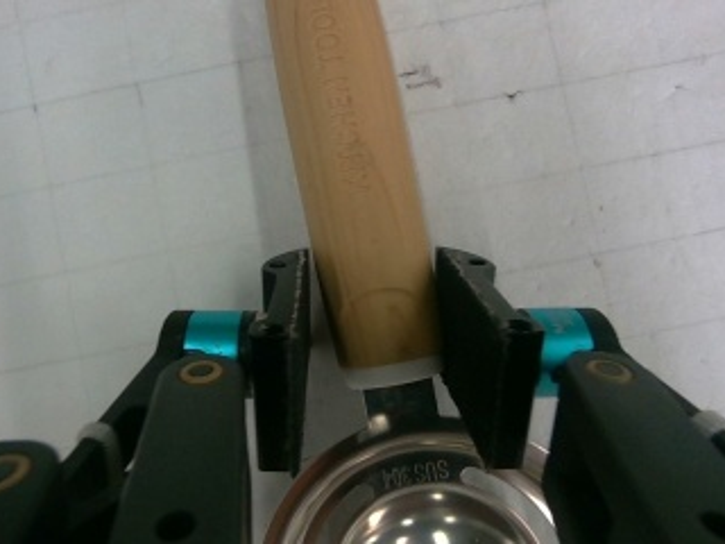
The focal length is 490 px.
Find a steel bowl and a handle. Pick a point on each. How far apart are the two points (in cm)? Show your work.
Steel bowl: at (413, 506), depth ≈ 9.4 cm
Handle: at (363, 171), depth ≈ 8.3 cm
Difference in the image plane ≈ 6.3 cm
Depth difference = 9.4 - 8.3 = 1.1 cm
Distance = sqrt(difference in the image plane^2 + depth difference^2) = sqrt(6.3^2 + 1.1^2) = 6.4 cm
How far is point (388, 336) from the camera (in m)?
0.08
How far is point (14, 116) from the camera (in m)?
0.11
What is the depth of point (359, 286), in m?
0.08
